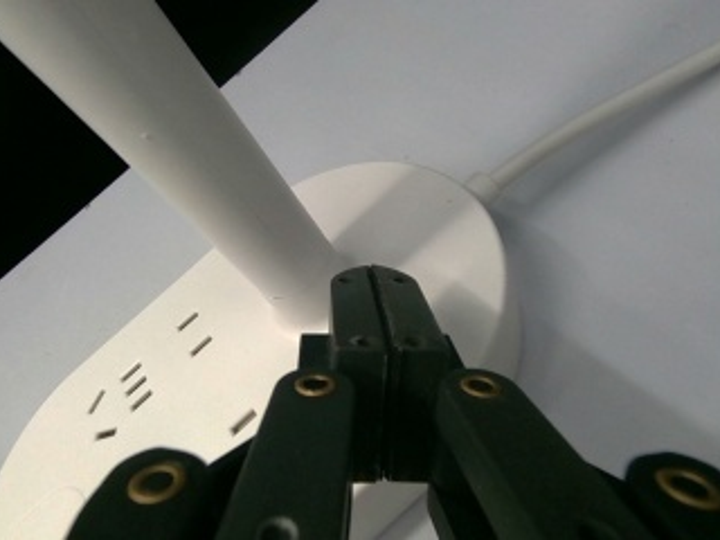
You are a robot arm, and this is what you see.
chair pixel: chair not found
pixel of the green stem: not visible
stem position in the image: 181,145
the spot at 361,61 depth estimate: 0.261 meters
